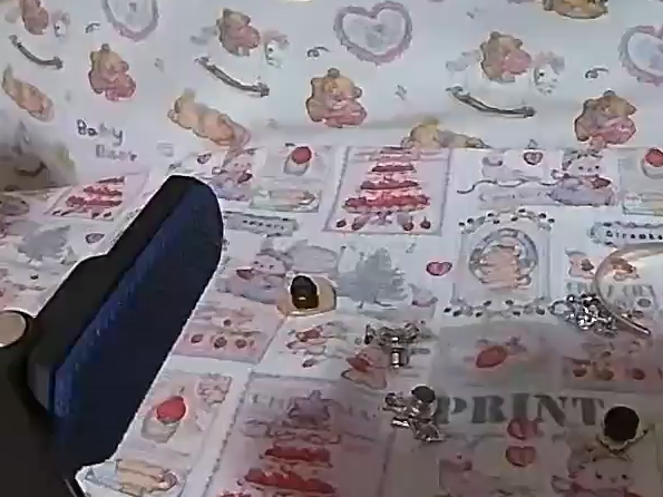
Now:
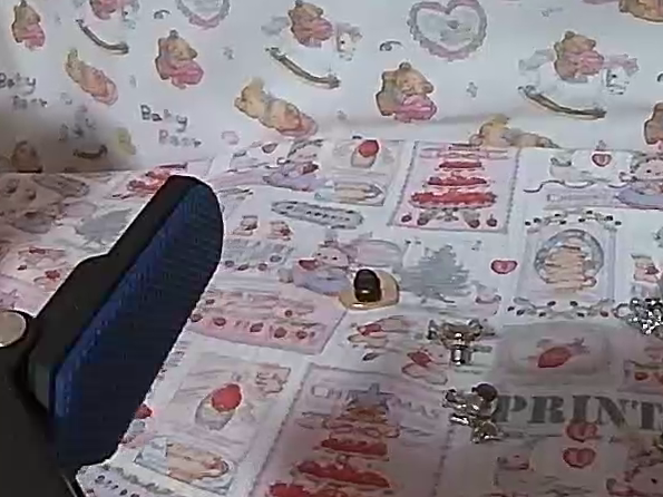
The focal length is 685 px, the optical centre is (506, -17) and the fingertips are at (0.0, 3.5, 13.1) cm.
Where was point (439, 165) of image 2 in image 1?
[371, 169]
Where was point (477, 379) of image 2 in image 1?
[416, 382]
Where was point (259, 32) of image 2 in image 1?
[188, 43]
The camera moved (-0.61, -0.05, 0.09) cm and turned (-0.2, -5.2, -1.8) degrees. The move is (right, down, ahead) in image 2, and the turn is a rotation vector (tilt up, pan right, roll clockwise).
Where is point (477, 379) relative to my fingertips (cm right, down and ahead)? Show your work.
In image 1: (416, 382)
Lens distortion: too large to triangulate
Estimated depth ≈ 19.8 cm
Right of the camera ≈ -1.0 cm
Down from the camera ≈ 13.0 cm
Offset = (right, down, depth) - fingertips = (-1.0, 13.0, 19.8) - (0.0, 3.5, 13.1) = (-1.0, 9.5, 6.7) cm
Would closing now pinch that exact spot? no
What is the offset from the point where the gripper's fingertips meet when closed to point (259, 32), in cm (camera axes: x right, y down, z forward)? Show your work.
In image 1: (188, 43)
Lens distortion: too large to triangulate
Estimated depth ≈ 33.4 cm
Right of the camera ≈ -12.7 cm
Down from the camera ≈ 2.5 cm
Offset = (right, down, depth) - fingertips = (-12.7, 2.5, 33.4) - (0.0, 3.5, 13.1) = (-12.7, -1.0, 20.3) cm
Would closing now pinch that exact spot? no
